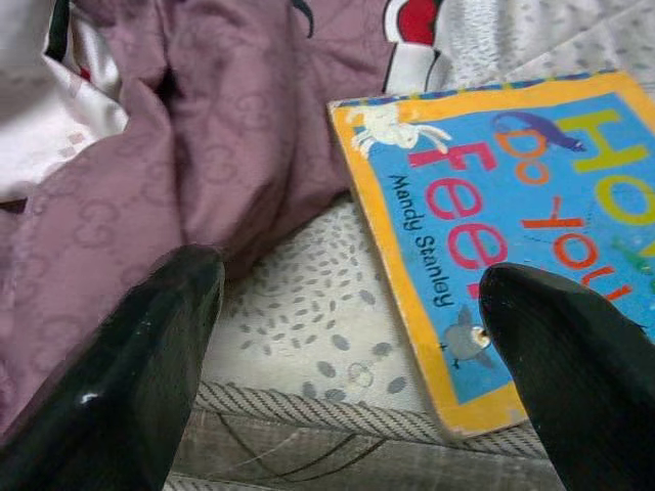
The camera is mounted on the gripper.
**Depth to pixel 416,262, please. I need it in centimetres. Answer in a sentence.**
In camera coordinates, pixel 416,262 has a depth of 16.5 cm.

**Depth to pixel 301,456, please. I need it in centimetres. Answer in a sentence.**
In camera coordinates, pixel 301,456 has a depth of 15.1 cm.

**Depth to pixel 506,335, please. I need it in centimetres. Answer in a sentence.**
In camera coordinates, pixel 506,335 has a depth of 9.2 cm.

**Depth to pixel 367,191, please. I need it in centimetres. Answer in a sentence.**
In camera coordinates, pixel 367,191 has a depth of 18.0 cm.

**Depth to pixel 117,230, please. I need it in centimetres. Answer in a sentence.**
In camera coordinates, pixel 117,230 has a depth of 12.4 cm.

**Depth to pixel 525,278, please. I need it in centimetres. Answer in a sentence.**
In camera coordinates, pixel 525,278 has a depth of 8.4 cm.

